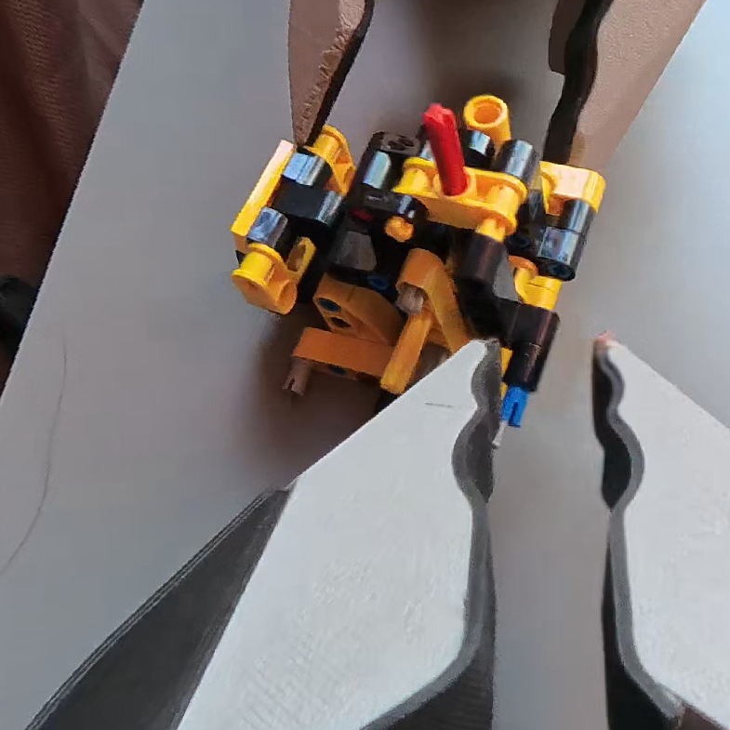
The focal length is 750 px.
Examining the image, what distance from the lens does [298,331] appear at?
195mm

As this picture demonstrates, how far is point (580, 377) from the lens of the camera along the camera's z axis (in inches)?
6.80

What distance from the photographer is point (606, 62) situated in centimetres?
15.6

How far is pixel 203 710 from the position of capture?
72mm

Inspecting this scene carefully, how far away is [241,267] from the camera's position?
6.17 inches

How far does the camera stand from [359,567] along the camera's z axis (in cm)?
8.5

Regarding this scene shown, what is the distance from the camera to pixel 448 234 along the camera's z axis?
0.144 metres

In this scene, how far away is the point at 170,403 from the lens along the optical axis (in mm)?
194
